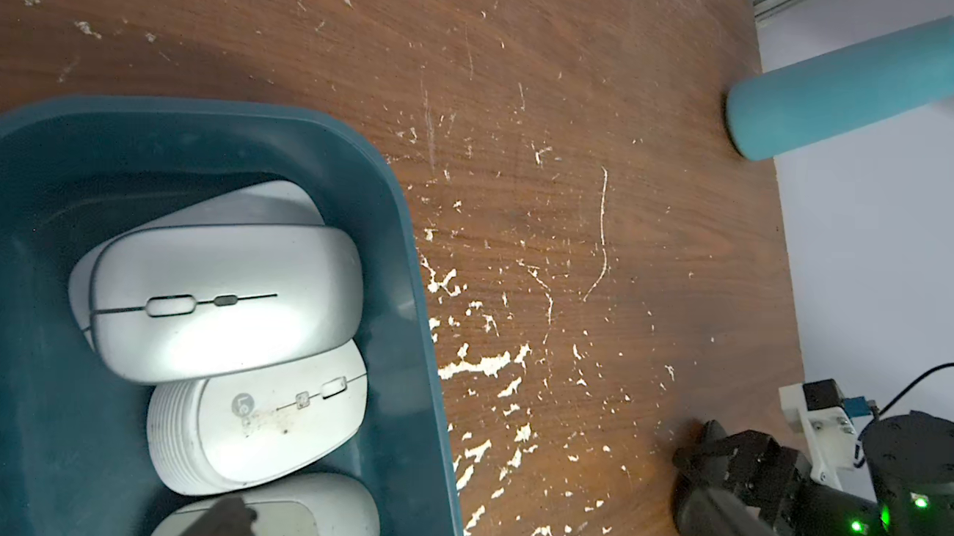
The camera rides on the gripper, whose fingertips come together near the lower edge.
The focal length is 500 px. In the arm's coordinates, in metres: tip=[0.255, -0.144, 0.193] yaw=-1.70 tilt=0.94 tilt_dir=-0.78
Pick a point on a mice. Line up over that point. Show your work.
Mice: pixel (208, 299)
Spot straight below the gripper: (236, 439)
Error right in the picture ≈ -0.020 m
Error up in the picture ≈ 0.051 m
Picture right, in the arm's axes = (cos(yaw), sin(yaw)) = (cos(-1.70), sin(-1.70)) = (-0.129, -0.992)
Picture up, in the arm's axes = (-sin(yaw), cos(yaw)) = (0.992, -0.129)
Move = error right × picture right + error up × picture up = -0.020 × (-0.129, -0.992) + 0.051 × (0.992, -0.129) = (0.053, 0.013) m
New position = tip + move = (0.255, -0.144) + (0.053, 0.013) = (0.308, -0.131) m
Length of the move = √(0.053² + 0.013²) = 0.055 m
Lined up already (within 0.02 m)? 0.055 ≥ 0.02, so no
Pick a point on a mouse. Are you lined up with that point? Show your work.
Mouse: pixel (238, 427)
Spot straight below the gripper: (236, 439)
Error right in the picture ≈ 0.000 m
Error up in the picture ≈ 0.004 m
Picture right, in the arm's axes = (cos(yaw), sin(yaw)) = (cos(-1.70), sin(-1.70)) = (-0.129, -0.992)
Picture up, in the arm's axes = (-sin(yaw), cos(yaw)) = (0.992, -0.129)
Move = error right × picture right + error up × picture up = 0.000 × (-0.129, -0.992) + 0.004 × (0.992, -0.129) = (0.004, -0.001) m
New position = tip + move = (0.255, -0.144) + (0.004, -0.001) = (0.259, -0.145) m
Length of the move = √(0.004² + (-0.001)²) = 0.004 m
Lined up (within 0.02 m)? 0.004 < 0.02, so yes
